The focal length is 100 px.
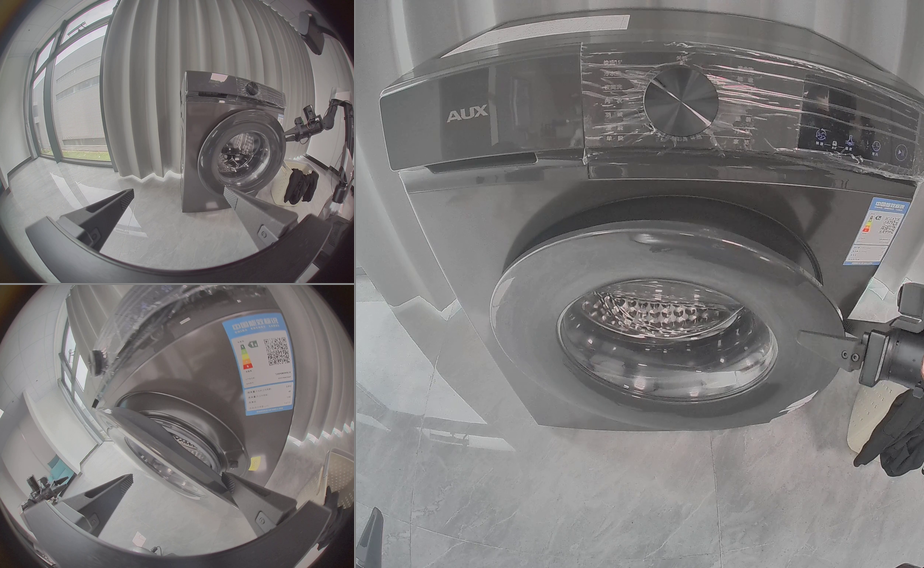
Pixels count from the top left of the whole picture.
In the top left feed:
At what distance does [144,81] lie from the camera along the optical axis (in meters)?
0.694

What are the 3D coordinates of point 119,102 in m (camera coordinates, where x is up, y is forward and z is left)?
(0.340, 0.719, 0.490)

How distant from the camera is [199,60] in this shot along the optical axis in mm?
638

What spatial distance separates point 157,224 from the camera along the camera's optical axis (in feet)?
1.653

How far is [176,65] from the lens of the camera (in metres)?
0.630

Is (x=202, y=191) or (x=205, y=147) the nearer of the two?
(x=205, y=147)

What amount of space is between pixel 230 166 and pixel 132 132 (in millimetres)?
778

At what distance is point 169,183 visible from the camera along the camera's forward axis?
904 mm

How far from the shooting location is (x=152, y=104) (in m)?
0.724

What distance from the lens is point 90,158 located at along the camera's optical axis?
3.923 ft

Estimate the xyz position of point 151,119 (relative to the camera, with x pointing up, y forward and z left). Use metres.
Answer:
(0.184, 0.770, 0.206)

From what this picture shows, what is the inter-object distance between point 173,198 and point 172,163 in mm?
342

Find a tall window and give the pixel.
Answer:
[74,92]

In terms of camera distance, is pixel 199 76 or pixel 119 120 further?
pixel 119 120

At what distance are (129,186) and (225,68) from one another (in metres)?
1.413

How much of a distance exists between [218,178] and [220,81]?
1.491 feet

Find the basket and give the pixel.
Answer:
(280, 184)

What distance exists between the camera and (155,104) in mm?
705

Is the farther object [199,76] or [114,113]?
[114,113]
